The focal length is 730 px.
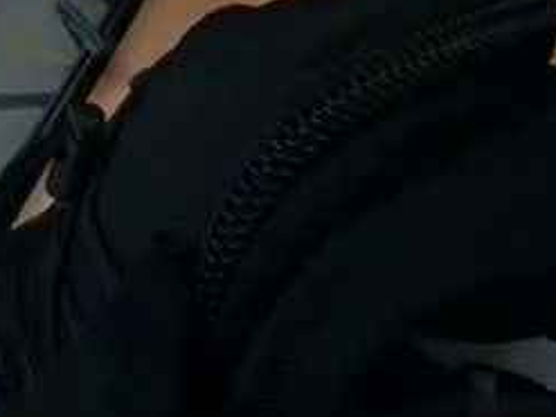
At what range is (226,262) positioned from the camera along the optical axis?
9.2 centimetres

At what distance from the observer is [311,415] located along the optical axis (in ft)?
0.214

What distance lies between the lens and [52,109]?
0.635 m

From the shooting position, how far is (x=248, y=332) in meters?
0.081

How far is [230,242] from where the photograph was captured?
0.091 m

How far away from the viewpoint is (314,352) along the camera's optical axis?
0.231ft

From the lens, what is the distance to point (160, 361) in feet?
0.218

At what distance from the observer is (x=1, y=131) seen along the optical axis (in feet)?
7.547

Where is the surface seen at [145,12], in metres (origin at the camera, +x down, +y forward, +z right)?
(-0.198, 0.716, -0.134)

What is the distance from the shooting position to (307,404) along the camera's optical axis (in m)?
0.066
